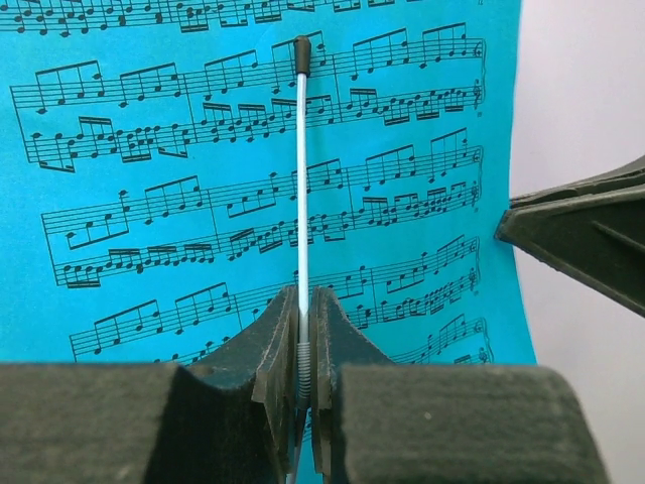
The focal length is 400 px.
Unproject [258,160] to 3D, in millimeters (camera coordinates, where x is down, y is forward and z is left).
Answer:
(-32, 149, 25)

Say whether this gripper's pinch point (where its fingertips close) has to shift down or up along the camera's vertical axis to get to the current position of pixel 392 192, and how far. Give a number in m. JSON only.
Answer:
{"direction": "up", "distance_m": 0.041}

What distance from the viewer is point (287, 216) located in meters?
0.156

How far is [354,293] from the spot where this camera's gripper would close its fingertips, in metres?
0.022

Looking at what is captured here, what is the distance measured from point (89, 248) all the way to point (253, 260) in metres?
0.060

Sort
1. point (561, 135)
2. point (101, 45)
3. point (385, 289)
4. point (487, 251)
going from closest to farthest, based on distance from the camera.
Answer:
point (101, 45)
point (385, 289)
point (487, 251)
point (561, 135)

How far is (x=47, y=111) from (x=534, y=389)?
0.161 meters

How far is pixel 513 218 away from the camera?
173mm

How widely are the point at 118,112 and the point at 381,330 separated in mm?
130

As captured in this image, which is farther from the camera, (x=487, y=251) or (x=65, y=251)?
(x=487, y=251)

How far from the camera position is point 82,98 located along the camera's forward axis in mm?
134

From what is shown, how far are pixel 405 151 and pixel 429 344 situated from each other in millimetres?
85

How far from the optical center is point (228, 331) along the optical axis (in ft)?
0.520

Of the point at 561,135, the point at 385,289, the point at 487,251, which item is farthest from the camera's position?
the point at 561,135

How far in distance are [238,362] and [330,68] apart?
0.111 metres

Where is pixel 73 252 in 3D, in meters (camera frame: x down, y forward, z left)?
(0.002, 0.144, 0.093)

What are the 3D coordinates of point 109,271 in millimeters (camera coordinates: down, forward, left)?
(9, 147, 81)

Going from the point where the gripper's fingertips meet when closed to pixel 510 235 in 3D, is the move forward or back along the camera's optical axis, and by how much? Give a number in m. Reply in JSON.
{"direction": "forward", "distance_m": 0.024}

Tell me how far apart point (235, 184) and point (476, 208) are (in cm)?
10.6

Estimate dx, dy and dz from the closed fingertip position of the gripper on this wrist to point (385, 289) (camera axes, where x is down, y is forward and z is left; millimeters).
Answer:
(-1, 14, -31)

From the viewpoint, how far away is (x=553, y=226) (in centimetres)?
16.9

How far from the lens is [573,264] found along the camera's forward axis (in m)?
0.171

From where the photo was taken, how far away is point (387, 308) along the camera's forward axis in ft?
0.541

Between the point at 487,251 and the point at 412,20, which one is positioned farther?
the point at 487,251

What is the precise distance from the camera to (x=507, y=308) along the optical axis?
0.637ft

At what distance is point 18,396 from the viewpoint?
32 mm
